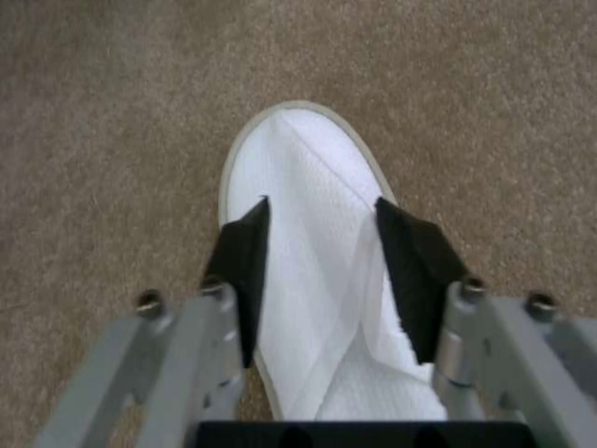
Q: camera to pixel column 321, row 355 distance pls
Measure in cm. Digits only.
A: 16.5
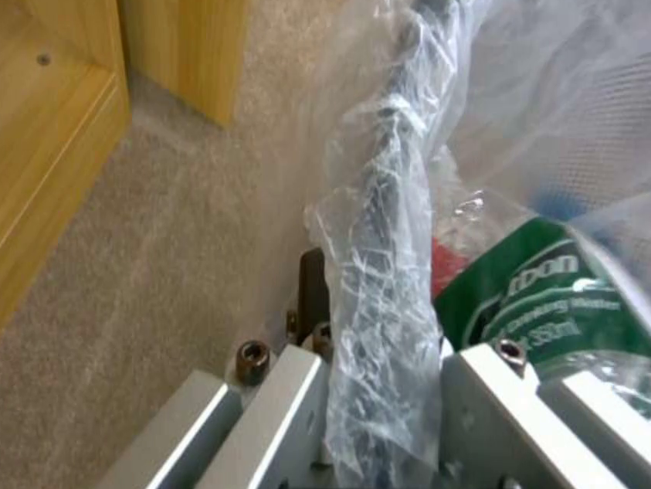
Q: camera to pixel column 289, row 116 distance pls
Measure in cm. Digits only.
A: 63.6
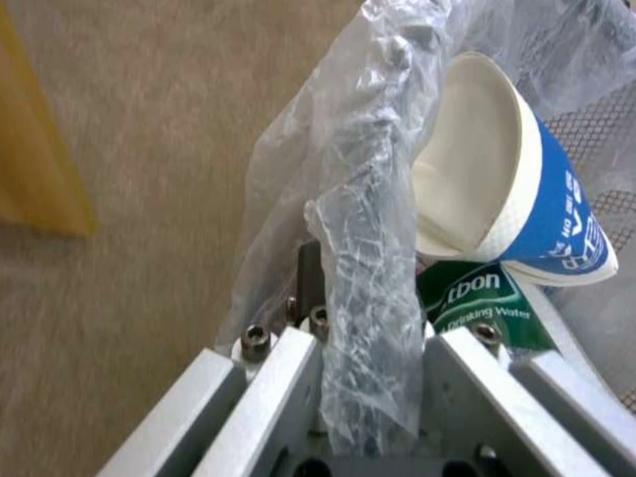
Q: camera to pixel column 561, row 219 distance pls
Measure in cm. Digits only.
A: 11.8
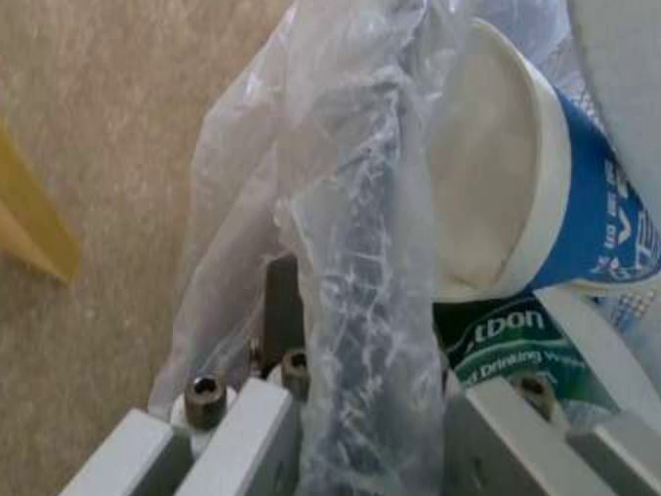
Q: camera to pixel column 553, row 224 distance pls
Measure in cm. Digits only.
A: 12.1
